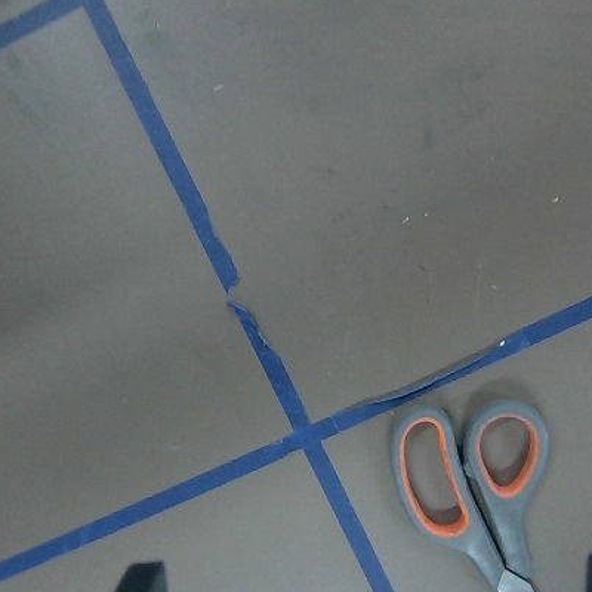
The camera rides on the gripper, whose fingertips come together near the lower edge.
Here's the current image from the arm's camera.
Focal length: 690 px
### Give the along-axis distance from the fingertip plane to the scissors. (in cm) Answer in a sentence.
It's 18.0 centimetres.

### How far does the scissors sit to either side of the jaws (cm)? Tell me briefly.
6.9 centimetres to the right, more or less.

